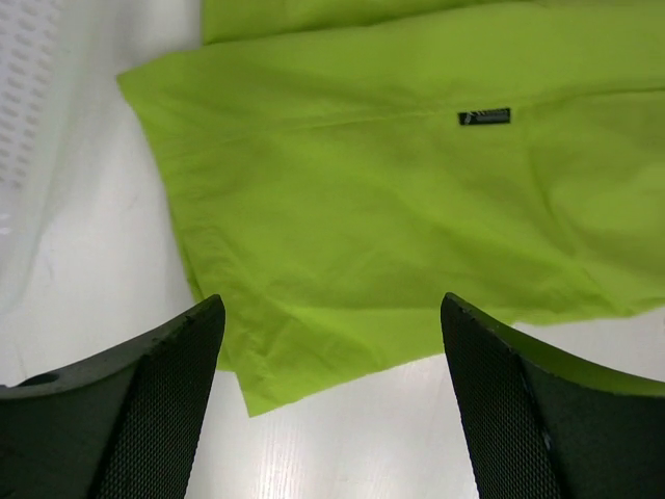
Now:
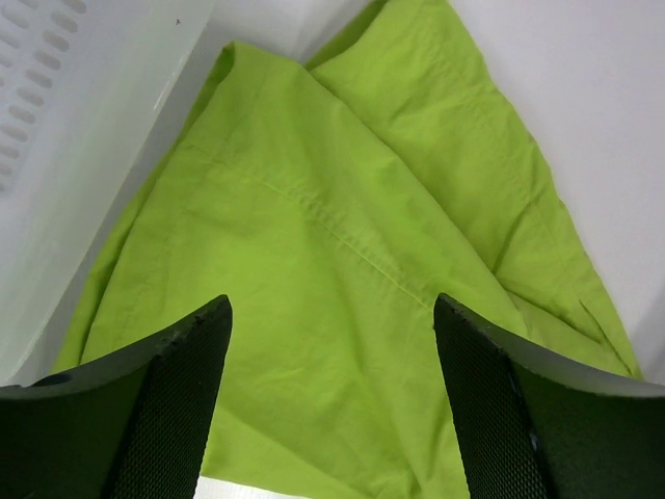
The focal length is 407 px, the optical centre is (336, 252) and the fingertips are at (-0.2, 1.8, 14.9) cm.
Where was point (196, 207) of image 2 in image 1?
[200, 192]
